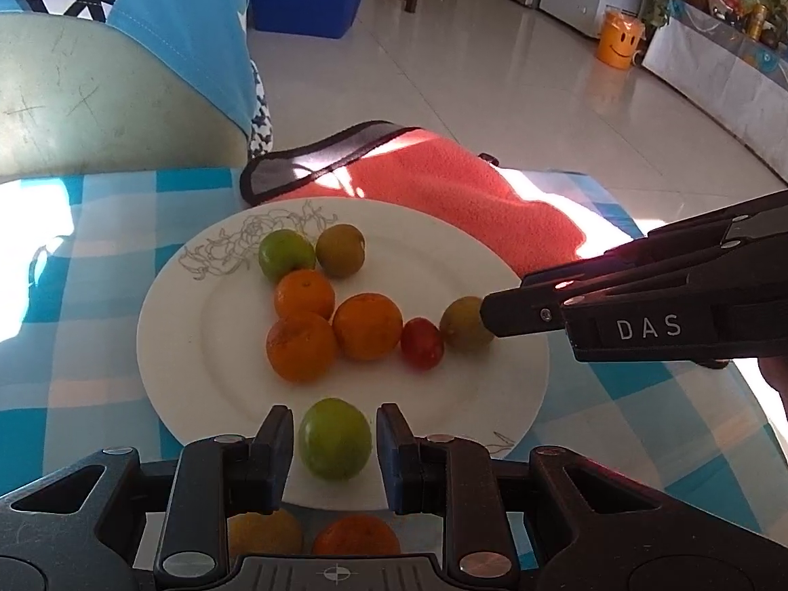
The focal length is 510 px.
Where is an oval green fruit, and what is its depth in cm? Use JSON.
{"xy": [287, 251], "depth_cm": 26.0}
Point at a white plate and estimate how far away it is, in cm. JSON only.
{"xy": [207, 318], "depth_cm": 25.1}
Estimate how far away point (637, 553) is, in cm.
5.6
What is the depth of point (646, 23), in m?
1.852
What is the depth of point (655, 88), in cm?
184.8
